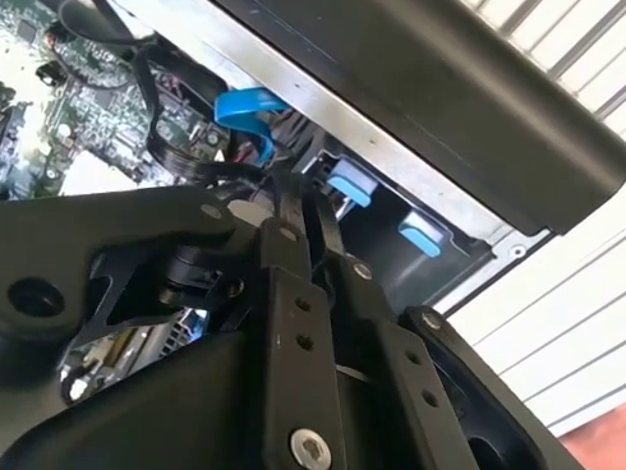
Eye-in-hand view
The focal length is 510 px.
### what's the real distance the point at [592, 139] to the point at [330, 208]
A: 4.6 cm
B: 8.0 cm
B

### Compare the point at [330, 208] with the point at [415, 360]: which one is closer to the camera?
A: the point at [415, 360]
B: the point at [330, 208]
A

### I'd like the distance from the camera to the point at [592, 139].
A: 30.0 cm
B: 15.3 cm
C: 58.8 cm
B

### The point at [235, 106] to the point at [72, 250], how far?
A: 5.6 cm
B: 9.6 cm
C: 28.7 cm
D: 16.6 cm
B

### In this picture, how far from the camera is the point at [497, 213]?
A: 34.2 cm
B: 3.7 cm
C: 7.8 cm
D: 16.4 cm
D

